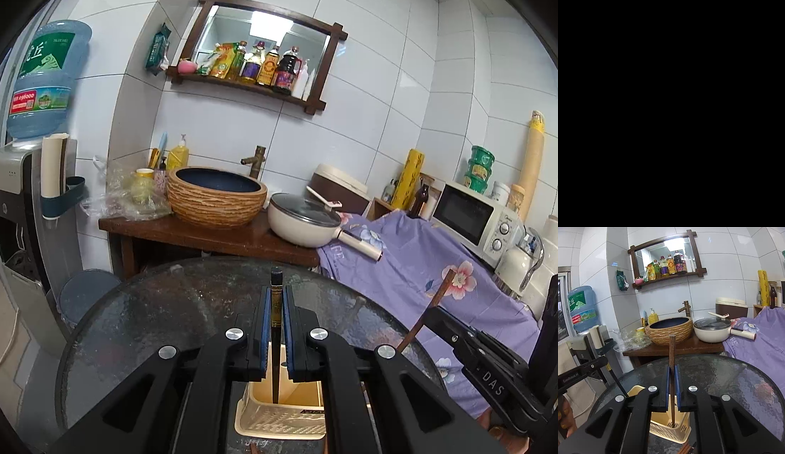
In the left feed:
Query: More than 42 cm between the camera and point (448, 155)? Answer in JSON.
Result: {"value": true}
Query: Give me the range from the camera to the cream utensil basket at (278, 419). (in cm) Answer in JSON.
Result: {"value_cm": 15.5}
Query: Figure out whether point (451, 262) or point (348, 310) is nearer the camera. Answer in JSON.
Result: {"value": "point (348, 310)"}
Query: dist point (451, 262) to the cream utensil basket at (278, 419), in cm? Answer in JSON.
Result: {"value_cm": 87.8}
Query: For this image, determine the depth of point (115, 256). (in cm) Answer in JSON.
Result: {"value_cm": 68.7}
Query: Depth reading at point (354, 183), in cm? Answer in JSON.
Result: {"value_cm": 96.3}
